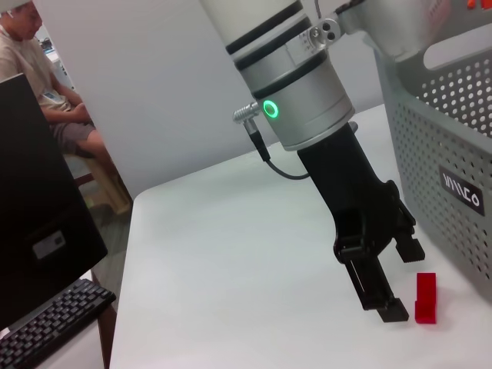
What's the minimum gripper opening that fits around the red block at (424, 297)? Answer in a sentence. The breadth of the red block at (424, 297) is about 0.6 in.
